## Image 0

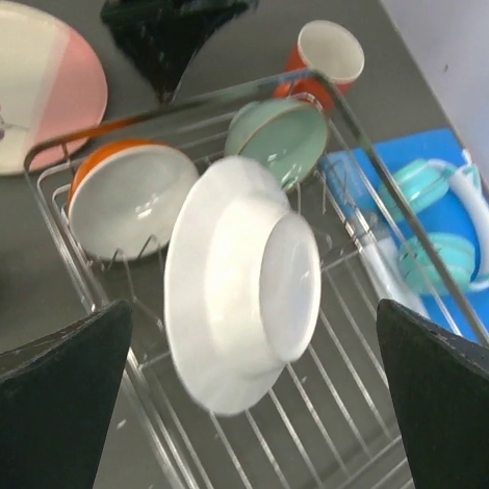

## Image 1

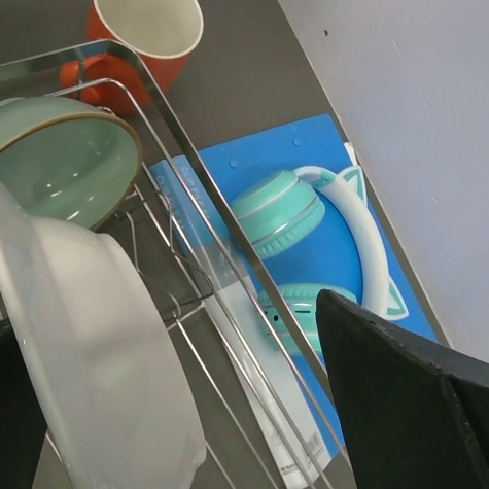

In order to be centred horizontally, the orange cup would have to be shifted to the right.
